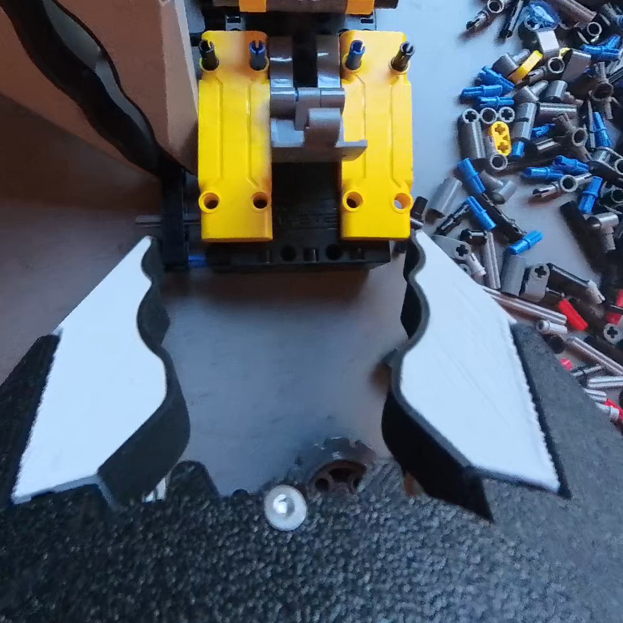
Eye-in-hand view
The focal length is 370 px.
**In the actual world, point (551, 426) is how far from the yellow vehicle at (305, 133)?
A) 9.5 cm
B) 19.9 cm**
A)

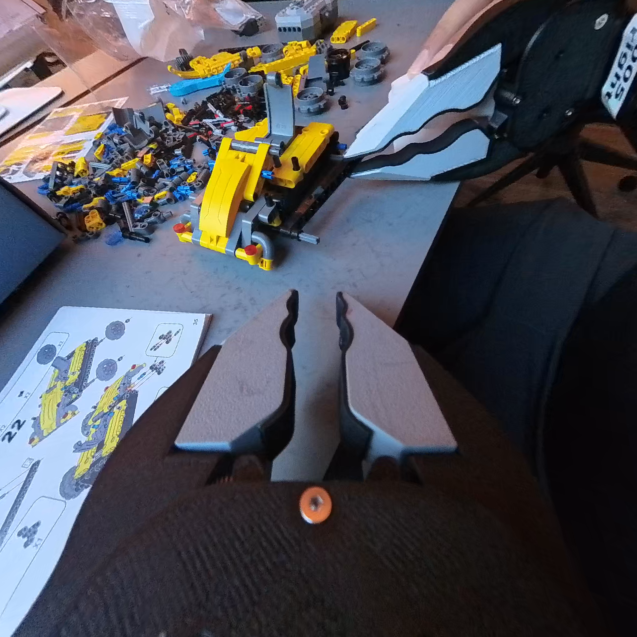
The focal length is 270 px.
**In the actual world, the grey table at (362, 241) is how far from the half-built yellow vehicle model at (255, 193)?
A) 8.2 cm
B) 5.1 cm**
A)

